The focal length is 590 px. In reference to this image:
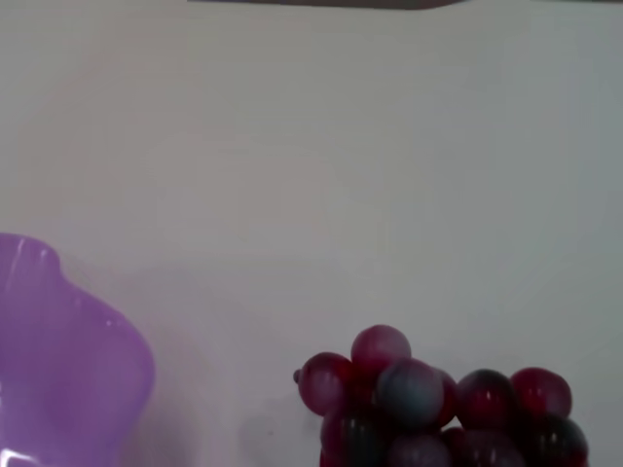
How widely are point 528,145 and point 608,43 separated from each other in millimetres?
140

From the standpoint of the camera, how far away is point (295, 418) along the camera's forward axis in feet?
0.739

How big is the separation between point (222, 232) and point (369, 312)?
0.092 metres

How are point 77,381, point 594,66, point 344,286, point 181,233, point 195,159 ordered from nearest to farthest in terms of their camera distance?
point 77,381 → point 344,286 → point 181,233 → point 195,159 → point 594,66

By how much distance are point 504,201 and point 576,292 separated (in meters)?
0.065

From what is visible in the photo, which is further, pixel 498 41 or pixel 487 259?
pixel 498 41

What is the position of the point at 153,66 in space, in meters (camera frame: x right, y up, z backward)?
(-0.120, 0.123, -0.433)

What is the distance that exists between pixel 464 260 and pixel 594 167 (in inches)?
4.12

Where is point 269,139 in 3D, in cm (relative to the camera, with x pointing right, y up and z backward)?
(-3.0, 5.8, -36.1)

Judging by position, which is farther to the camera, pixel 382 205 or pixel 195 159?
pixel 195 159

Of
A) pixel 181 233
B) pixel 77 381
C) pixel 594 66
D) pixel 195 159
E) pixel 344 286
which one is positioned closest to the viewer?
pixel 77 381

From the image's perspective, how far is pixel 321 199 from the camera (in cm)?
31.8

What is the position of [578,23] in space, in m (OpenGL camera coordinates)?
(0.192, 0.156, -0.439)

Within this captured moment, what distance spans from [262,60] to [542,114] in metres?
0.197

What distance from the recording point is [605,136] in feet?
1.128

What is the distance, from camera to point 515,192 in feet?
1.026

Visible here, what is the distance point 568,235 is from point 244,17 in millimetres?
318

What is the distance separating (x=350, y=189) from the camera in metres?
0.322

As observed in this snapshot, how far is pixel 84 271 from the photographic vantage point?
288 millimetres

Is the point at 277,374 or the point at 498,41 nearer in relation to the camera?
the point at 277,374

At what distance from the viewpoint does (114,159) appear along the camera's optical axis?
1.163 ft

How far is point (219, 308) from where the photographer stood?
0.266 metres

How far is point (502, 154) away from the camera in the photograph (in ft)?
1.106
